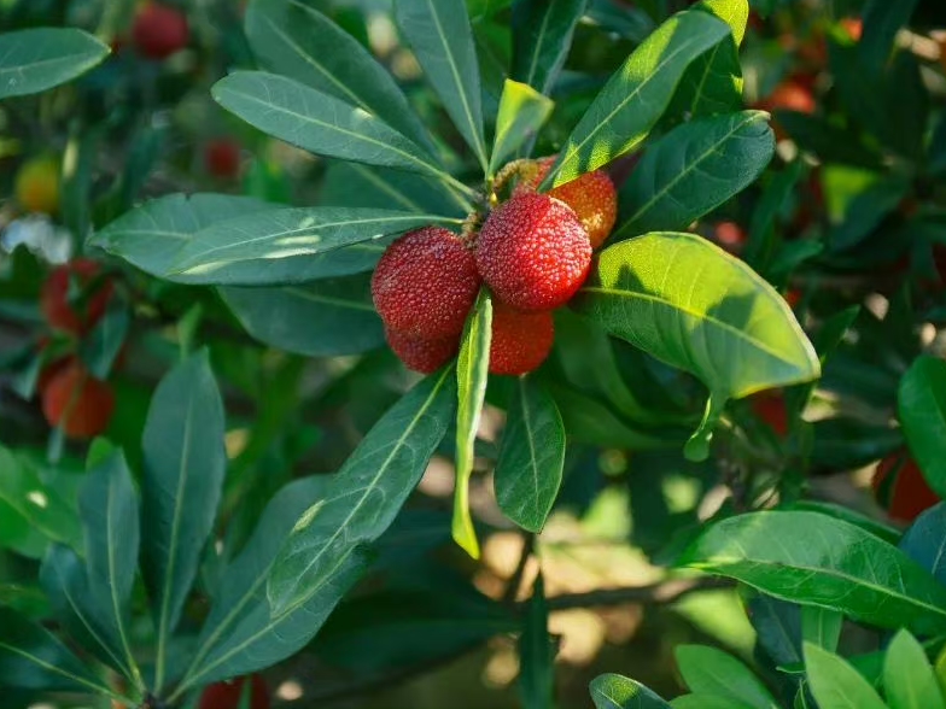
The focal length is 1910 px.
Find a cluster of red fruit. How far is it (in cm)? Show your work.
Location: (497, 259)
Edges: (387, 339), (614, 199)
Apparent span = √((614 - 387)² + (339 - 199)²) = 267 px
Physical span ≈ 5.5 cm
Depth = focal length × physical span / apparent span = 1910 × 5.5 / 267 = 39.3 cm
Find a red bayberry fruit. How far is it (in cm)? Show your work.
Location: (533, 252)
Edges: (514, 197), (554, 306)
Apparent span = √((554 - 514)² + (306 - 197)²) = 116 px
Physical span ≈ 2.4 cm
Depth = focal length × physical span / apparent span = 1910 × 2.4 / 116 = 39.5 cm
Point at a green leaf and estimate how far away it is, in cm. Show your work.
Location: (180, 488)
Edges: (159, 686), (196, 352)
Apparent span = √((196 - 159)² + (686 - 352)²) = 336 px
Physical span ≈ 8.4 cm
Depth = focal length × physical span / apparent span = 1910 × 8.4 / 336 = 47.8 cm
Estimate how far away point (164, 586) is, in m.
0.475
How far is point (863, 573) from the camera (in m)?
0.379
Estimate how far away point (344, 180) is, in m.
0.467
